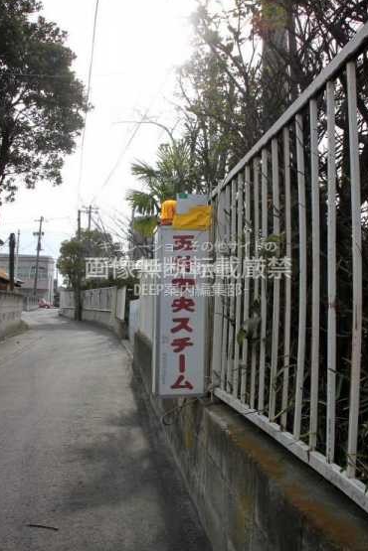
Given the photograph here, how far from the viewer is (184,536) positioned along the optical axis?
3169 mm

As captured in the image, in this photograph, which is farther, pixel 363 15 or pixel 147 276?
pixel 147 276

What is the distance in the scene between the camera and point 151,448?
16.4 ft

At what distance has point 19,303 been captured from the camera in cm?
2225

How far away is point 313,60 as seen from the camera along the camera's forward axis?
125 inches

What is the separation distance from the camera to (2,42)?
607 inches

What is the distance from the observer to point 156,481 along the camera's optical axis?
4.12 m

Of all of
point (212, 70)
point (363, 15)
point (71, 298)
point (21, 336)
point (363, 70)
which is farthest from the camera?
point (71, 298)

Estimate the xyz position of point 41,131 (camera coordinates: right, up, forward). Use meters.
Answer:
(-5.15, 5.21, 17.83)

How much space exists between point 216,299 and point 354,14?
1989 mm

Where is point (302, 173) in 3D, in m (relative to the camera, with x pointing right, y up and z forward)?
(0.53, 0.46, 2.19)

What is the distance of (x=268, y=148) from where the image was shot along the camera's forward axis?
2.74 m

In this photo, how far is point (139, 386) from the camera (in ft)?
26.6

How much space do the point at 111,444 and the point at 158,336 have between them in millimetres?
1850

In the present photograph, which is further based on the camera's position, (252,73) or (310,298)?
(252,73)

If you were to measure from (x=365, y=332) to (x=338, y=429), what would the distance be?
42 centimetres

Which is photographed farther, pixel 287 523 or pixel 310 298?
pixel 310 298

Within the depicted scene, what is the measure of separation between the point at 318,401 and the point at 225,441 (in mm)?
805

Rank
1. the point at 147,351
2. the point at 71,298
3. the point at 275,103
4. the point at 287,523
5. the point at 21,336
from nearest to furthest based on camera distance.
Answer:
the point at 287,523
the point at 275,103
the point at 147,351
the point at 21,336
the point at 71,298

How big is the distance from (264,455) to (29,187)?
18218 mm

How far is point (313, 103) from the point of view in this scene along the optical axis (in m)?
2.05

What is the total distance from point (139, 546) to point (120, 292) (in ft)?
53.1

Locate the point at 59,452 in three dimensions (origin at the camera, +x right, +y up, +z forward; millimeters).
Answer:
(-1181, -1675, 4714)
